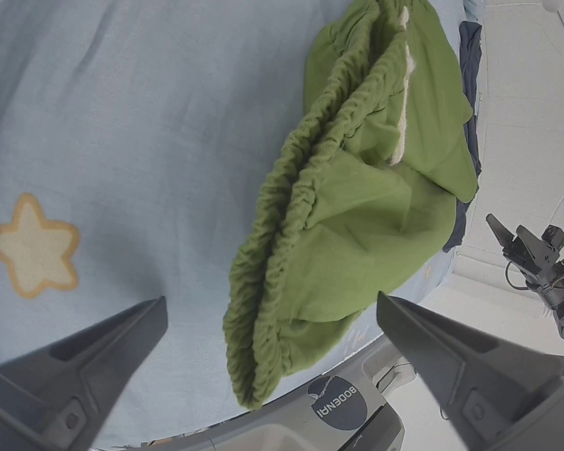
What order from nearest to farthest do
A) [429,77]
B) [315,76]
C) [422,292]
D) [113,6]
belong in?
[113,6], [315,76], [429,77], [422,292]

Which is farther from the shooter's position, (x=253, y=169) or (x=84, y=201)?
(x=253, y=169)

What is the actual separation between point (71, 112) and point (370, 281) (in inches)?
6.47

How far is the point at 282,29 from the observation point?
95 mm

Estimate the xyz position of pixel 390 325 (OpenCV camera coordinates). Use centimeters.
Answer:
(4.5, 4.3, 9.1)

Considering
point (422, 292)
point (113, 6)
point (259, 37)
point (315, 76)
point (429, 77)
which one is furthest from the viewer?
point (422, 292)

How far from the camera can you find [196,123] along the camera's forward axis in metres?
0.087

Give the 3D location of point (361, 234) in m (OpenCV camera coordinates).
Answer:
(0.044, 0.005, 0.128)

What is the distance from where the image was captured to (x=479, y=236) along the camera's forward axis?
0.756 metres

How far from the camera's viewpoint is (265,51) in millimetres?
95

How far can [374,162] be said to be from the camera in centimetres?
12.1

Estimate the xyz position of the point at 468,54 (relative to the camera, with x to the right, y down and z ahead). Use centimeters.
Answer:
(48.1, -40.4, 39.2)

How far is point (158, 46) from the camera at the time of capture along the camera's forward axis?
0.065 metres

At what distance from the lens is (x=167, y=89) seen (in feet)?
0.244

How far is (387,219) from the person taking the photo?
5.65 inches

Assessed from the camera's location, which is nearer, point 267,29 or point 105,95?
point 105,95

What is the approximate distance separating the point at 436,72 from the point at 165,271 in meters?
0.241

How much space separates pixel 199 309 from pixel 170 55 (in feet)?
0.384

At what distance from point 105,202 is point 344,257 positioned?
11.1 centimetres

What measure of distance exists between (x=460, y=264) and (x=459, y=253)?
0.044 m

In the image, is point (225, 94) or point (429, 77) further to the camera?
point (429, 77)

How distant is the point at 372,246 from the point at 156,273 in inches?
4.44

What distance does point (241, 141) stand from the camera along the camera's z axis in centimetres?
10.4
